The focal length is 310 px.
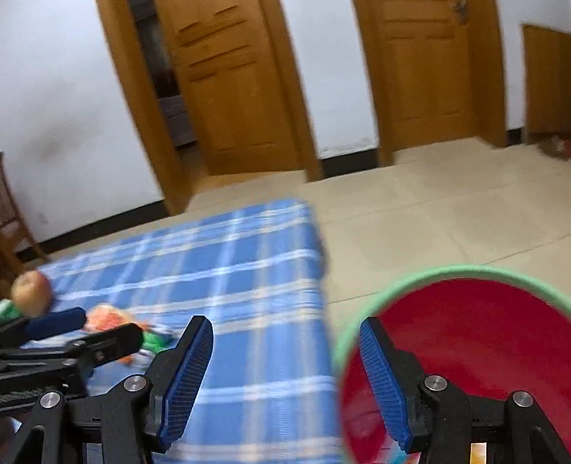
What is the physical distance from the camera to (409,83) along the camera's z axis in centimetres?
172.3

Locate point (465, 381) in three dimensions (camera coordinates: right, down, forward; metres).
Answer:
(0.234, 0.192, 0.319)

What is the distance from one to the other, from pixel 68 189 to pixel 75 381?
218.2 cm

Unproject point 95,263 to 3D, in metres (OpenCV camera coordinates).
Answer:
(-0.304, 0.048, 0.427)

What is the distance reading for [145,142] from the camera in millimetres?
1652

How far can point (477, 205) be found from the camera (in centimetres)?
124.5

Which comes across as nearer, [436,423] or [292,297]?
[436,423]

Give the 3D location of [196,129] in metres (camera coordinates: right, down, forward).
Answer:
(-0.653, -0.760, 2.137)

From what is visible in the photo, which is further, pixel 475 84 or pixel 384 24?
pixel 475 84

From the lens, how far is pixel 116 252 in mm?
441

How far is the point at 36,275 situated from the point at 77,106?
1.670 m

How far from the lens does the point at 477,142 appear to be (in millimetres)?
1839

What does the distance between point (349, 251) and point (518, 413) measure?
3.854ft

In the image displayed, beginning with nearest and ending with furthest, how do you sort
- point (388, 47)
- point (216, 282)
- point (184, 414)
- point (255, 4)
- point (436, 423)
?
point (436, 423)
point (184, 414)
point (216, 282)
point (255, 4)
point (388, 47)

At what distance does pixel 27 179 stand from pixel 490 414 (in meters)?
2.535

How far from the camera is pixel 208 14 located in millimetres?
1571

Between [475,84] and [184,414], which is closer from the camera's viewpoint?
[184,414]

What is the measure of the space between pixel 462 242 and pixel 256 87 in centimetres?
145.5

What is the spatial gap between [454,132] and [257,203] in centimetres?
148.4

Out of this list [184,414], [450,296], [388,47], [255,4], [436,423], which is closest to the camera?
[436,423]

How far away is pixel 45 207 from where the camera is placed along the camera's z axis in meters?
1.789

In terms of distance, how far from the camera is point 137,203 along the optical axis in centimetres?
186.3

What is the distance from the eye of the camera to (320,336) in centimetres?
23.2
